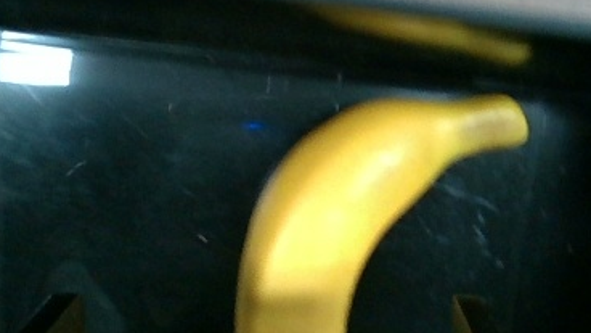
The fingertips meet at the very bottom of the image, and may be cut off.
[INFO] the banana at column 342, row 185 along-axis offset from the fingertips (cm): 2.8
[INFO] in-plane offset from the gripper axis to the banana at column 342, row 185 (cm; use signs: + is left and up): (-2.1, 3.2)
